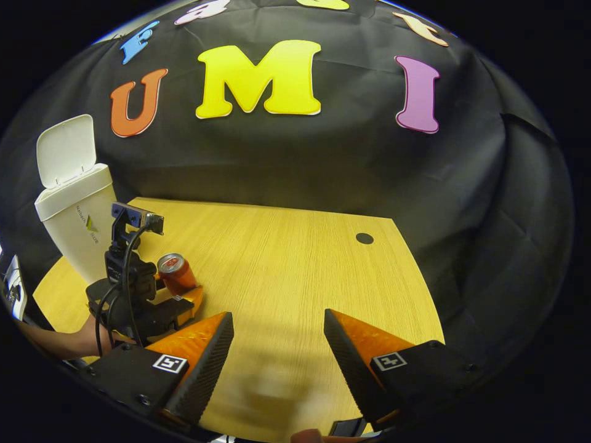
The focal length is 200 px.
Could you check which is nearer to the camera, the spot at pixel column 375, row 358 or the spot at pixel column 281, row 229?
The spot at pixel column 375, row 358.
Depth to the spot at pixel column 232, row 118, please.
Approx. 46.1 centimetres.
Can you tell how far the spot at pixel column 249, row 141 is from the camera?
Approx. 50.2 centimetres.
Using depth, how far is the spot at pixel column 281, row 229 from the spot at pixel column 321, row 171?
Approx. 22.3 centimetres.
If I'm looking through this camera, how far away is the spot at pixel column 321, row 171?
Approx. 55.3 centimetres.
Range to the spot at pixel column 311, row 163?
Approx. 53.9 centimetres.
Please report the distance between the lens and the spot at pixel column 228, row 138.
Approx. 49.8 centimetres.
